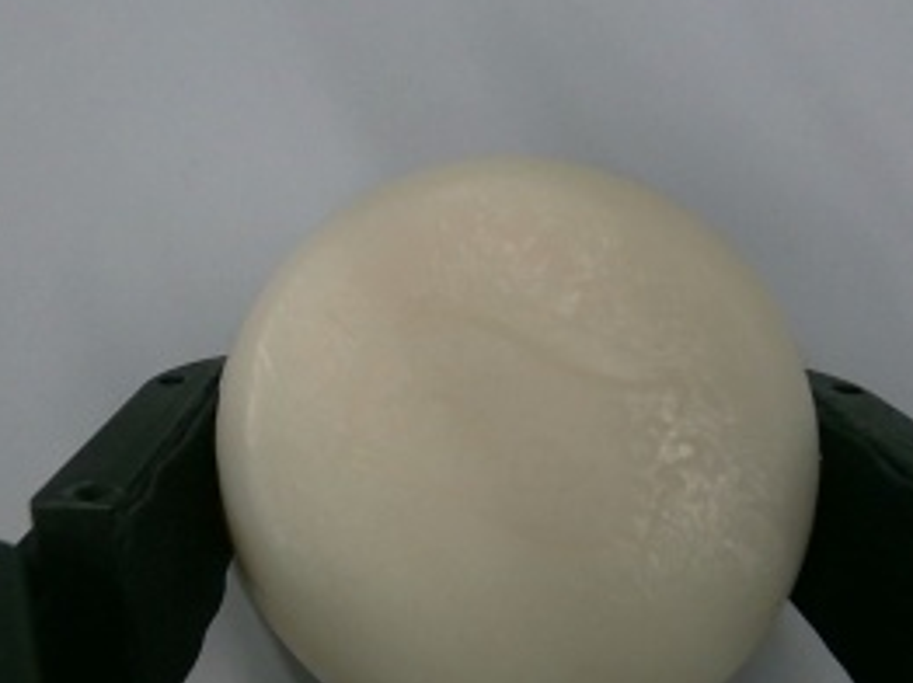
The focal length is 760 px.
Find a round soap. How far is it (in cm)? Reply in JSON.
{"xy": [517, 423], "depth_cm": 7.2}
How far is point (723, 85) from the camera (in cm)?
12.3
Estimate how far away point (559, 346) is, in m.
0.073
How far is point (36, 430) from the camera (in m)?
0.109
